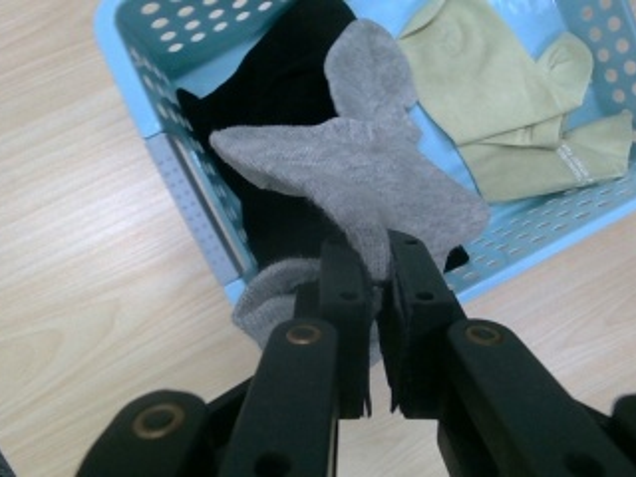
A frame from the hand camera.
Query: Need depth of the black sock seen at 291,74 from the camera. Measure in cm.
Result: ~27.0 cm
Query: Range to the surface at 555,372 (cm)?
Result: ~32.5 cm
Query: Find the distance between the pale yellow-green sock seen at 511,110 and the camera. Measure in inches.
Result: ~11.4 in
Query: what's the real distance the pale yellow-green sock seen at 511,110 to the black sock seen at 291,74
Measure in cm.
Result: ~15.0 cm
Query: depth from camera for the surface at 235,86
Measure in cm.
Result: ~25.8 cm
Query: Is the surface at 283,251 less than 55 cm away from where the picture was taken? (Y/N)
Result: Y
